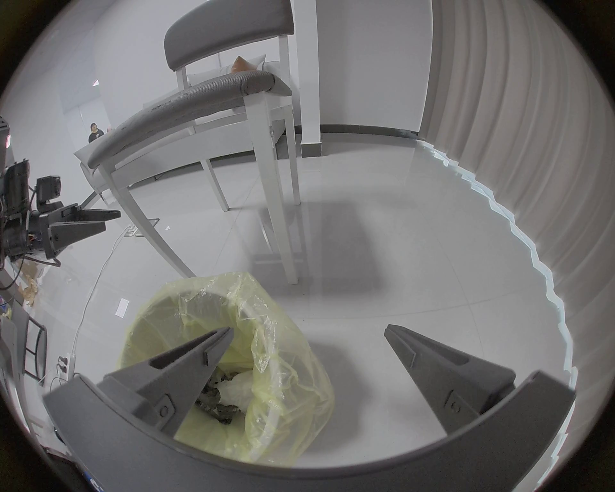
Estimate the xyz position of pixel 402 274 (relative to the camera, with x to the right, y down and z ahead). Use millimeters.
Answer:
(280, 82, 446)

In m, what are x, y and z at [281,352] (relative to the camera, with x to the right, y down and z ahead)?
(-0.023, 0.094, 0.131)

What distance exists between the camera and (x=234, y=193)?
2.637 feet

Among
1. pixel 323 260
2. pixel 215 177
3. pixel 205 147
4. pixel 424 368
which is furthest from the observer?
pixel 215 177

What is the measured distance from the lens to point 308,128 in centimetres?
93.1

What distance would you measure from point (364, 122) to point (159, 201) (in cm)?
191.7

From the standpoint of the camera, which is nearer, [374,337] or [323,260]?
[374,337]

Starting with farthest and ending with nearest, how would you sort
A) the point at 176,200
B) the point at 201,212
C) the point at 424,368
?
1. the point at 176,200
2. the point at 201,212
3. the point at 424,368

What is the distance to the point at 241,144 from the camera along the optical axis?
0.188 meters

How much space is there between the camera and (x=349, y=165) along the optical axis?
942mm

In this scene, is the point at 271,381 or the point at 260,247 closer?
the point at 271,381

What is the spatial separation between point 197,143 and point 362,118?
5.866 ft

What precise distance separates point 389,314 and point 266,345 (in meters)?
0.354

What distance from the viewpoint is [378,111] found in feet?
4.223

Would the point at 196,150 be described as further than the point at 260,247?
No

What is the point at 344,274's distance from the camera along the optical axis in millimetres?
462

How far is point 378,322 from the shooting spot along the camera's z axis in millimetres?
368

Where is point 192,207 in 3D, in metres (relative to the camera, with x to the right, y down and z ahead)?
(-0.610, -0.209, 0.766)

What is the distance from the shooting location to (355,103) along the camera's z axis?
4.120 feet

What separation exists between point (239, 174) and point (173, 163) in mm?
882

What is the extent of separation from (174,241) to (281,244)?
1.939 ft

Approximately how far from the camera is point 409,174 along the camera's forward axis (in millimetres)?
867

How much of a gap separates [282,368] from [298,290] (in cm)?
32.3
